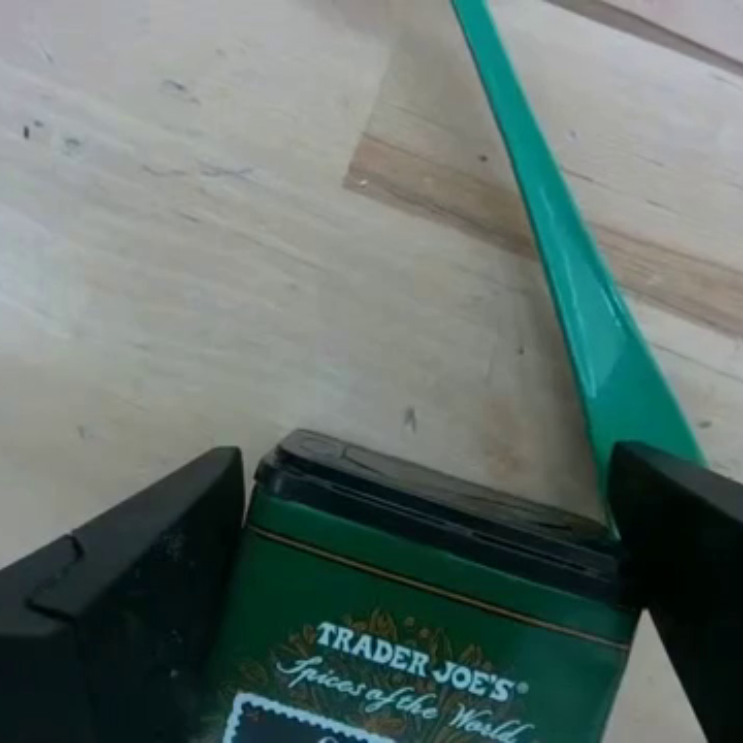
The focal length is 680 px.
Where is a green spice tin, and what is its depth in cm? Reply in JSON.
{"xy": [430, 622], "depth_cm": 8.9}
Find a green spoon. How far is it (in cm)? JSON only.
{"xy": [632, 409], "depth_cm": 11.4}
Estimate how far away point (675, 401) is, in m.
0.115
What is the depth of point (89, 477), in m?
0.124
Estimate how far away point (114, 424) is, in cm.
12.3
